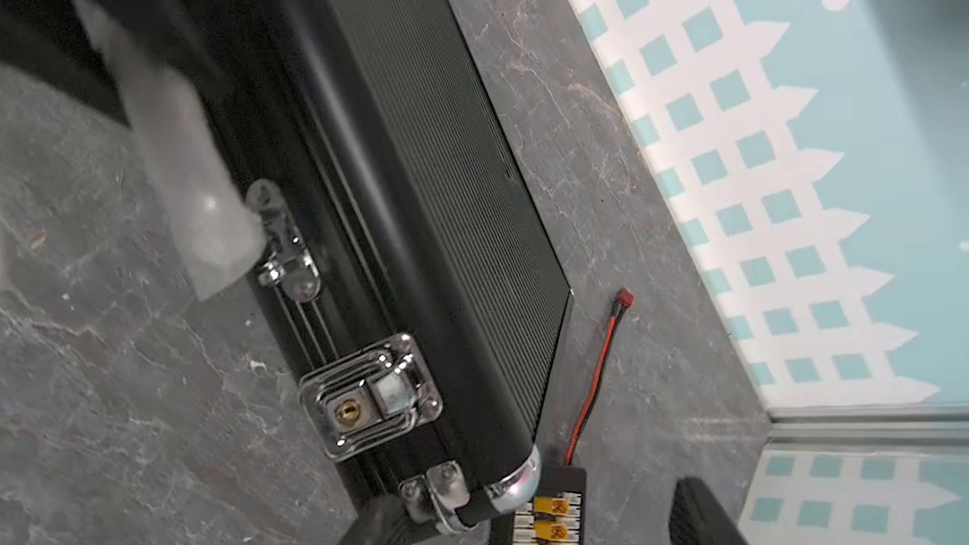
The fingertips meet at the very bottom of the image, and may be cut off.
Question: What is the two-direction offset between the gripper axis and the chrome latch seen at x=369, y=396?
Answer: Move 4.7 centimetres left and 2.2 centimetres down.

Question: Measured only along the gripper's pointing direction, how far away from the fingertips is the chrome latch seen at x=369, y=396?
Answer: That'd be 5.7 centimetres.

